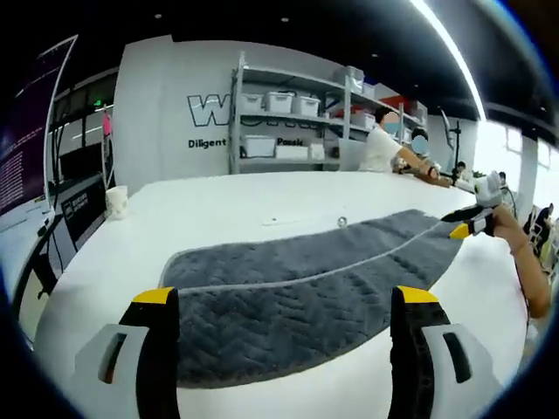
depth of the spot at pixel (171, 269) approx. 22.4 cm
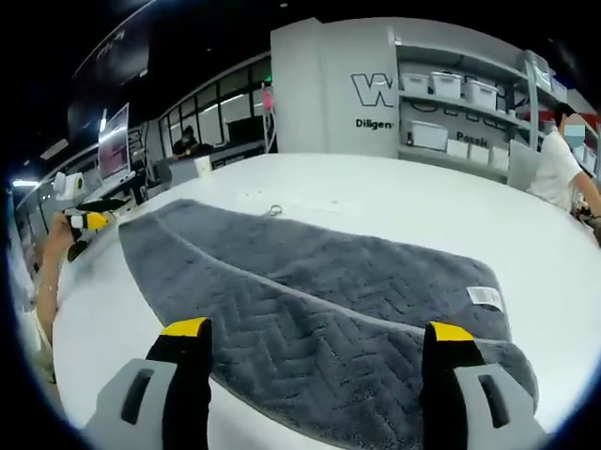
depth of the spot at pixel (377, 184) approx. 46.6 cm
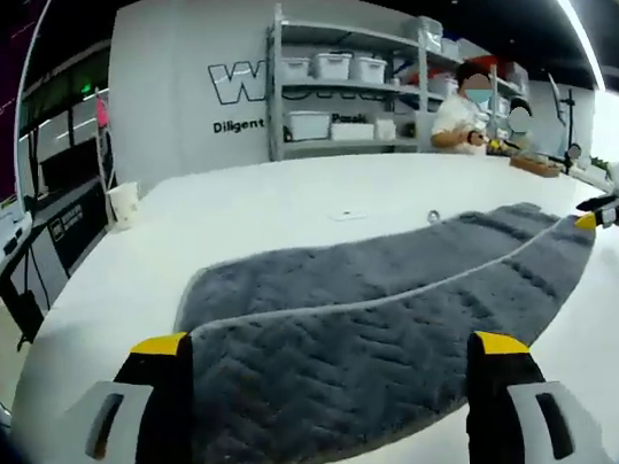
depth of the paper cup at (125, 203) approx. 38.3 cm
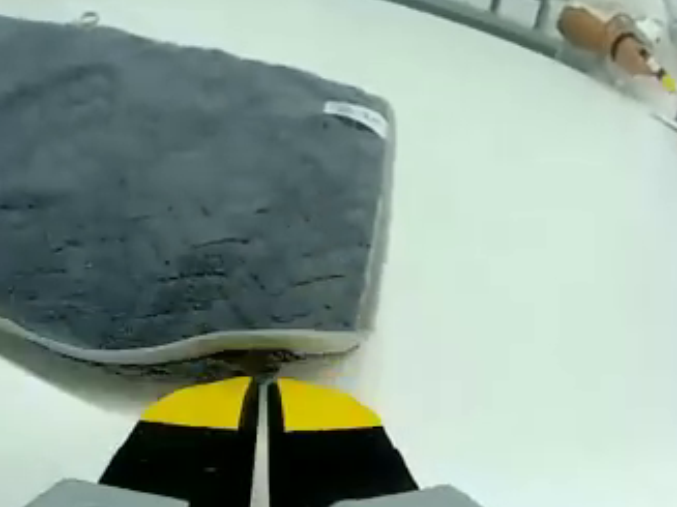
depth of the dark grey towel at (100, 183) approx. 19.7 cm
